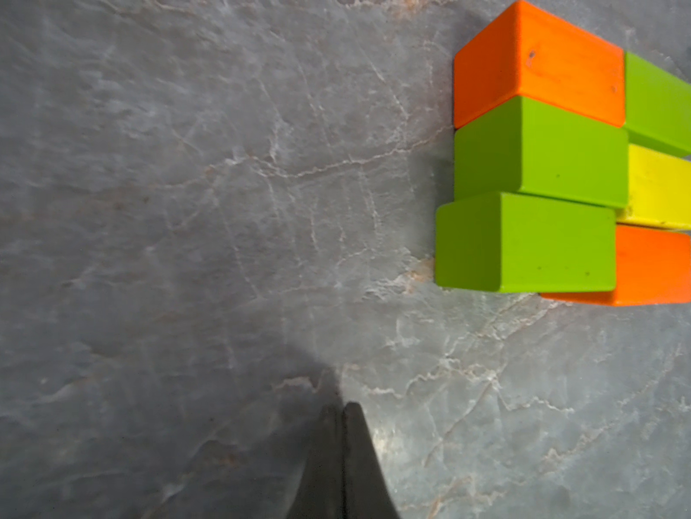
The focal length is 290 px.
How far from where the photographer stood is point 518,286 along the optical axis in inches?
3.67

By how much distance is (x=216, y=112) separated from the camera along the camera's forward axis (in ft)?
0.281

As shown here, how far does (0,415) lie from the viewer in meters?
0.066

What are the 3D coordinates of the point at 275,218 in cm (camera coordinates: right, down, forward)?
(-2.3, -1.2, 9.2)

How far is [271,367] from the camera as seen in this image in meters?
0.092

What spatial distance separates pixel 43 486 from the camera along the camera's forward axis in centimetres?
6.9

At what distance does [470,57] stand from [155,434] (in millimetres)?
159

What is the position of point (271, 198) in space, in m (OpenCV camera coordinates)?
(-0.024, -0.018, 0.092)

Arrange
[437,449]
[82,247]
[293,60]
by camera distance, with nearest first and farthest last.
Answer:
[82,247] < [293,60] < [437,449]

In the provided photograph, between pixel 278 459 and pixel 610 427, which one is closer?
pixel 278 459

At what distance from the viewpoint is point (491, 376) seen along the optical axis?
0.129m

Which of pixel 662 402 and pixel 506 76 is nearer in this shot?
pixel 506 76

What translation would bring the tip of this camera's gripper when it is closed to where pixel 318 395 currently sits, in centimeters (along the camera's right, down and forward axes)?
(-0.5, -0.7, 0.2)

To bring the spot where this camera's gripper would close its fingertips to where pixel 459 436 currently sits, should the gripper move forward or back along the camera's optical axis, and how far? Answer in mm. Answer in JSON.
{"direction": "forward", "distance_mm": 26}

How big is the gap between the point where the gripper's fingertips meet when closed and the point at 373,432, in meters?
0.019

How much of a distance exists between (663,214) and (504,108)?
90 mm

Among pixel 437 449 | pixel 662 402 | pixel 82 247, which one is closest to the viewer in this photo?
pixel 82 247

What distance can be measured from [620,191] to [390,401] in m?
0.115

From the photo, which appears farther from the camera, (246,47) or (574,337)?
(574,337)

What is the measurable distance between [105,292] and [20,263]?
19mm

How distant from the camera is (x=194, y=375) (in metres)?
0.083

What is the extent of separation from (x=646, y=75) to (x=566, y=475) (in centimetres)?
17.2

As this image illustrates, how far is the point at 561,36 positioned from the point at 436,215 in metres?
0.069

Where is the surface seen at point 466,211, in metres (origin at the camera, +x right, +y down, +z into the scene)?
(0.042, -0.015, 0.103)

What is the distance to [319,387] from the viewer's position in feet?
0.320

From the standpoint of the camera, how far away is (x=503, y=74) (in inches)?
3.94

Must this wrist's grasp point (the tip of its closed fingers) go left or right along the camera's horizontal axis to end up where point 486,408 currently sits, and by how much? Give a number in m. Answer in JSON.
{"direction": "right", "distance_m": 0.064}
